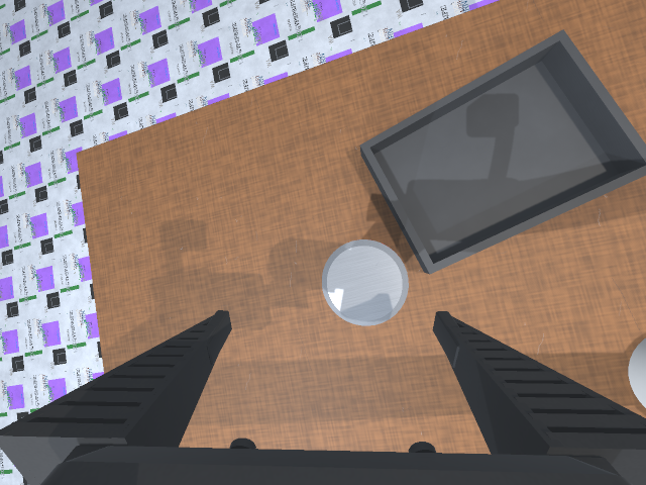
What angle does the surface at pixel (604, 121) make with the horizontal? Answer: Around 90 degrees
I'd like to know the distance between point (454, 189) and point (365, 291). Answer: Around 0.184 metres
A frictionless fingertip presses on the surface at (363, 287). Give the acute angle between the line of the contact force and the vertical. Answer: Around 0 degrees
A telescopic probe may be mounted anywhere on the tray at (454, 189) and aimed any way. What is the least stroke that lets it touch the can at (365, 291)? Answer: Around 0.027 metres
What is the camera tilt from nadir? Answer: Around 11 degrees
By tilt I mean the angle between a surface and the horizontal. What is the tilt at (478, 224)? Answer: Around 0 degrees
